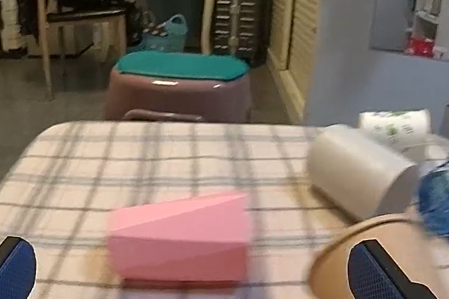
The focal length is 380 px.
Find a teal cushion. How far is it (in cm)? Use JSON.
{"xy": [144, 62], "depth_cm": 91.0}
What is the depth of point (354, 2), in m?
1.161
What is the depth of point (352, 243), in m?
0.205
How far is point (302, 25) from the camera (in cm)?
171.7
